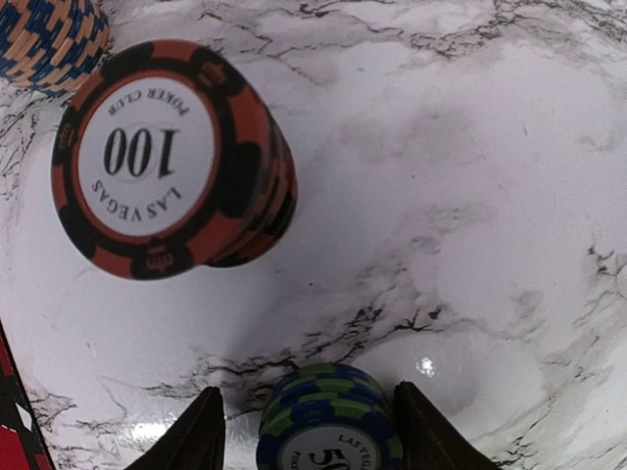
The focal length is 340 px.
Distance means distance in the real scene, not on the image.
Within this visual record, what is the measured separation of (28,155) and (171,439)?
11.4 cm

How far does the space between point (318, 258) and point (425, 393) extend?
5.6 centimetres

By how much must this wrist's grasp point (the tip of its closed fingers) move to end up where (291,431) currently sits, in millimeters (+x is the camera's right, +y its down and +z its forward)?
(-5, -4, -21)

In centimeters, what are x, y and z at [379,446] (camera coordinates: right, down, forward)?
(1.9, 5.4, 7.2)

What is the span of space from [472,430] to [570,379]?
44mm

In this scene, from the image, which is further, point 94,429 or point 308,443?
point 94,429

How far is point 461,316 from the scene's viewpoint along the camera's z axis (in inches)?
3.68

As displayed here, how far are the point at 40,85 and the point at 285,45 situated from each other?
3.36 inches

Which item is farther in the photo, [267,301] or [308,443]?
[267,301]

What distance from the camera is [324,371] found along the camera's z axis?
0.091 metres

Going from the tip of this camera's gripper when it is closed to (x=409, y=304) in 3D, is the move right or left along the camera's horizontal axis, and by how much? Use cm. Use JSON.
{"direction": "right", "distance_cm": 2.9}

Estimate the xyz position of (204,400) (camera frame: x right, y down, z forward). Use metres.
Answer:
(-0.028, 0.046, 0.082)

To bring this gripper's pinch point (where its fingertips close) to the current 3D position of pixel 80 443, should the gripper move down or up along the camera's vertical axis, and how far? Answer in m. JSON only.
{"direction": "down", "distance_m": 0.038}

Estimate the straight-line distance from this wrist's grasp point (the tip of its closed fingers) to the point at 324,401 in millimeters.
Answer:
22

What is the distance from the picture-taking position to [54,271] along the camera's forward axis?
0.099 m

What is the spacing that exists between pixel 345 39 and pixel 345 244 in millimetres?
62

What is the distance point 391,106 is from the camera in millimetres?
92

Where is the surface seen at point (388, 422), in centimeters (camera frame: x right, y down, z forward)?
(2.1, 4.7, 7.4)

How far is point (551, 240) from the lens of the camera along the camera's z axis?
0.091 metres

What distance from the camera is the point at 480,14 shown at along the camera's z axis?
8.9 cm

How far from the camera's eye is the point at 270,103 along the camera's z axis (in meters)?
0.094

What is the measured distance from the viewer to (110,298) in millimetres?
98

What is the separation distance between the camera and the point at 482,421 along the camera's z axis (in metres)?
0.094

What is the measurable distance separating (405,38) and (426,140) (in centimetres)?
3.4
